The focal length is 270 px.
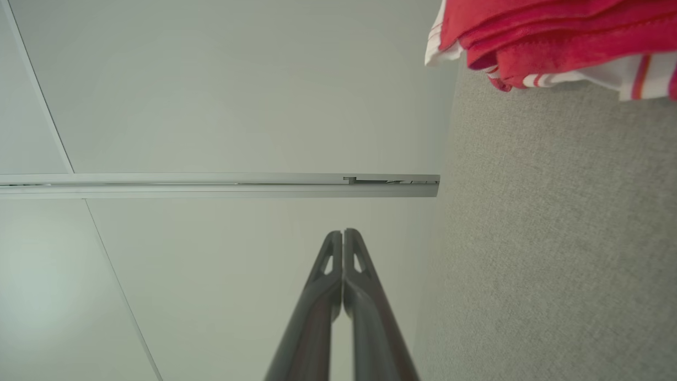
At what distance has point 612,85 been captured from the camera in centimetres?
13.4

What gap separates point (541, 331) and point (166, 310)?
1.046m

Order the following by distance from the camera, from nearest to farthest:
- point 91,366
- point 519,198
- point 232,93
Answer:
point 519,198 < point 232,93 < point 91,366

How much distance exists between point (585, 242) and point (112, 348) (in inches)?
53.02

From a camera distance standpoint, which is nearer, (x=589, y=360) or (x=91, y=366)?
(x=589, y=360)

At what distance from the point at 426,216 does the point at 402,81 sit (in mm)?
358

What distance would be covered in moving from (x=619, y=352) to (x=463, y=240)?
0.633ft

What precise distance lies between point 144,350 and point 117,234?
46.8 centimetres

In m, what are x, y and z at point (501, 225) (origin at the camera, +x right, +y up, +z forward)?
(0.142, -0.031, 0.234)

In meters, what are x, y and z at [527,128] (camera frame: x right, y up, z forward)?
(0.145, 0.047, 0.211)

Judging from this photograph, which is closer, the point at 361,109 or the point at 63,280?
the point at 361,109

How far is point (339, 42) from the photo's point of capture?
2.075 feet

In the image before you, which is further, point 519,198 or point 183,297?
point 183,297

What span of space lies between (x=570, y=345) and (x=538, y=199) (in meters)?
0.095

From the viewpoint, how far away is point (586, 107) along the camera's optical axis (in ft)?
0.518

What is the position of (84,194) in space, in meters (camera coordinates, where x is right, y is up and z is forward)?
(-0.698, -0.011, 0.730)

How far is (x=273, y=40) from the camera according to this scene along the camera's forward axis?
634 millimetres

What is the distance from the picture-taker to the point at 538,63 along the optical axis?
128 mm

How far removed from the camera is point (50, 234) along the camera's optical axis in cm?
77.9

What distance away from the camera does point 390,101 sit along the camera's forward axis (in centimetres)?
67.0

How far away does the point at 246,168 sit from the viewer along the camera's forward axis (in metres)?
0.729

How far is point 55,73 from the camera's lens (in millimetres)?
651

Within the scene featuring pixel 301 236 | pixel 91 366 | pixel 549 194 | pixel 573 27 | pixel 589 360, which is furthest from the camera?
pixel 91 366
